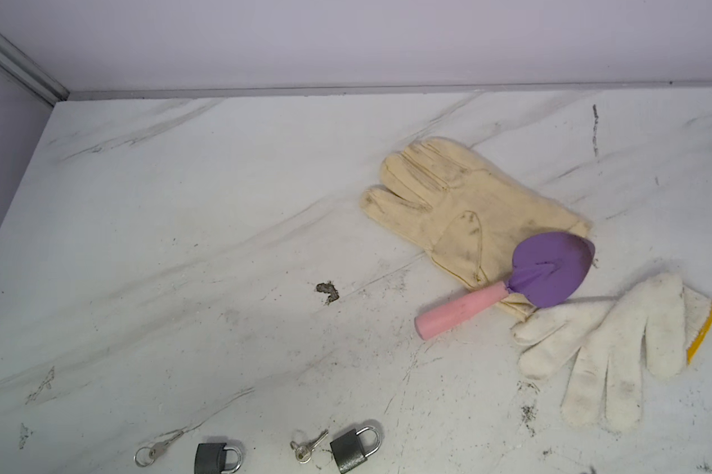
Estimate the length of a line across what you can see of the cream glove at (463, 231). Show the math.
Real span ≈ 13.1 cm
Opposite edges: (442, 268), (500, 171)
Span in pixels = √((500 - 442)² + (268 - 171)²) = 113 px
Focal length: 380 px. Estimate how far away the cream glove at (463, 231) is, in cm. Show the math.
Depth = focal length × real span / span in pixels = 380 × 13.1 / 113 = 44.1 cm
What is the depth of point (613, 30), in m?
0.431
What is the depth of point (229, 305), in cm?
46.3
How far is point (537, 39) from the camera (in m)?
0.452
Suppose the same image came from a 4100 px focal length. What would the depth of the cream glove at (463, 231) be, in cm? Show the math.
Depth = focal length × real span / span in pixels = 4100 × 13.1 / 113 = 475.3 cm
